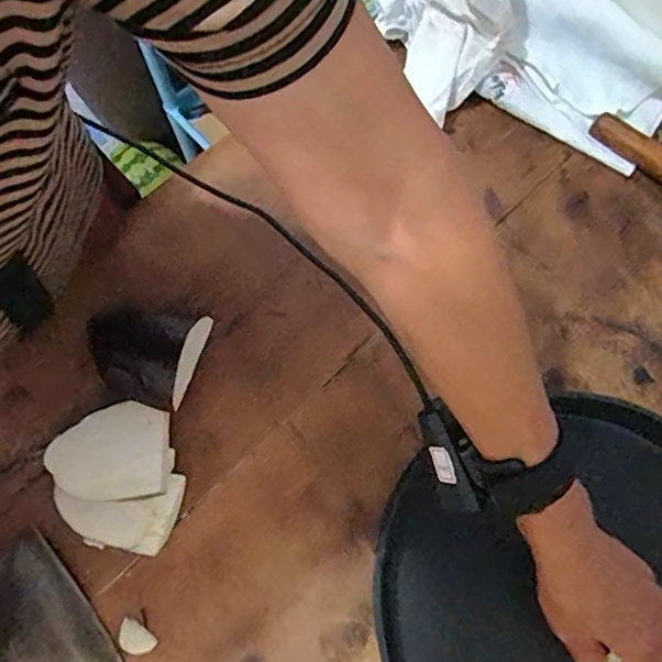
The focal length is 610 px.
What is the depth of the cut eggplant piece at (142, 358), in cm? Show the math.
Opposite edges: (86, 328), (213, 328)
Actual span ≈ 11.6 cm
Span in pixels = 213 − 86 = 127 px
Distance from the camera = focal length × actual span ÷ span in pixels = 610 × 11.6 ÷ 127 = 55.7 cm
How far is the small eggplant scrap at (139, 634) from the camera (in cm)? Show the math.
Opposite edges: (117, 640), (157, 640)
Actual span ≈ 3.2 cm
Span in pixels = 157 − 117 = 40 px
Distance from the camera = focal length × actual span ÷ span in pixels = 610 × 3.2 ÷ 40 = 48.8 cm
